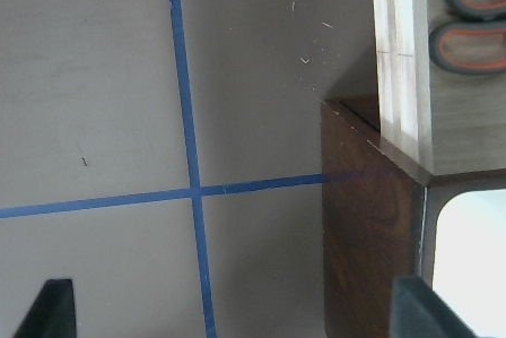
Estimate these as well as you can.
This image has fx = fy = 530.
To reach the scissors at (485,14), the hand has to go right.
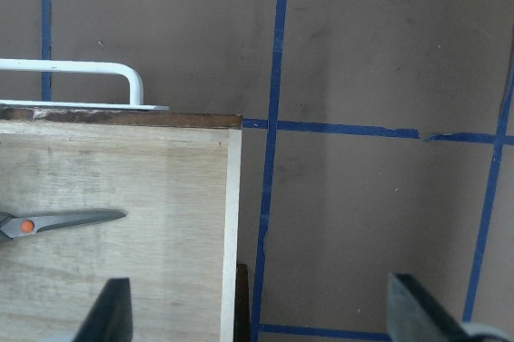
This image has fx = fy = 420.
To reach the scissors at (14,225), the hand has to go left.
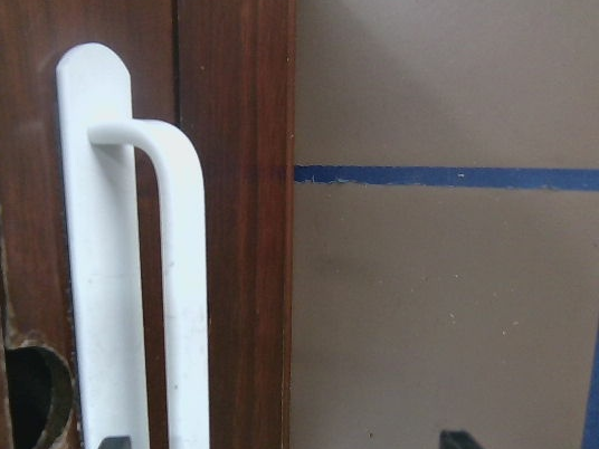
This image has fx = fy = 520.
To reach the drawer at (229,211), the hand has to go left.
